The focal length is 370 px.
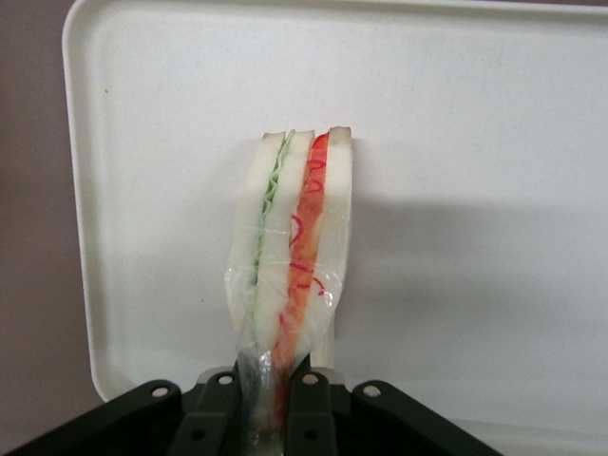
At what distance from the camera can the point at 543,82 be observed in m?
0.194

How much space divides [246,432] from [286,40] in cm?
18.6

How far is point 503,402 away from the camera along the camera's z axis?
24.3 cm

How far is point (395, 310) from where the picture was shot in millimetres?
232

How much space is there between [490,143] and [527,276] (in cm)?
8.4

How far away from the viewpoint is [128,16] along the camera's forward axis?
19.9 centimetres

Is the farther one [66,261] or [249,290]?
[66,261]

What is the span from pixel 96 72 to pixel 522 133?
0.241 metres

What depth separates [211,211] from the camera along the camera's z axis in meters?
0.224

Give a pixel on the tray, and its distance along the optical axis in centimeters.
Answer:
[476,143], 20.4 centimeters

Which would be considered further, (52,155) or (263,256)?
(52,155)

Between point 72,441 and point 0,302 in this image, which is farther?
point 0,302

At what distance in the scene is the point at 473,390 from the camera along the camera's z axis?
9.53 inches

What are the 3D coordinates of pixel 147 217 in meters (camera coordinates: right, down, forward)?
(-0.098, -0.010, 0.227)

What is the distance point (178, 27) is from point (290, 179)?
11.1cm

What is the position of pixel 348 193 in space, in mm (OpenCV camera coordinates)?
(18, -17, 161)

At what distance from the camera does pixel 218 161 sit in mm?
216

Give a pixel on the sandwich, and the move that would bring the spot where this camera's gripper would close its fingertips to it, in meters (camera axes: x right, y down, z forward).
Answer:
(294, 237), offset (0.007, -0.050, -0.015)

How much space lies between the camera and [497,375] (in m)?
0.238
